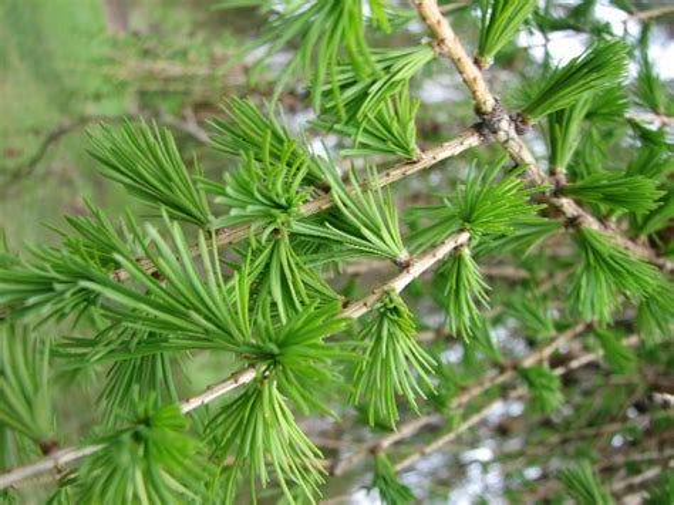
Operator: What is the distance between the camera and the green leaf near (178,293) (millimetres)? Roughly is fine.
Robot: Maybe 143 mm.
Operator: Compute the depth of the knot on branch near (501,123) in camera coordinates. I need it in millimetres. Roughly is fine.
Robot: 173 mm from the camera.
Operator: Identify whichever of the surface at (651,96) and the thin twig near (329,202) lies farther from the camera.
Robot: I think the surface at (651,96).
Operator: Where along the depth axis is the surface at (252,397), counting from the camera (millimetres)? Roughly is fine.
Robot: Close to 151 mm.
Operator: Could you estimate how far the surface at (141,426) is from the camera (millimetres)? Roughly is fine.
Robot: It's roughly 138 mm from the lens.
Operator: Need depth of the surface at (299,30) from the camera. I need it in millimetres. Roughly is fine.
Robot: About 139 mm.
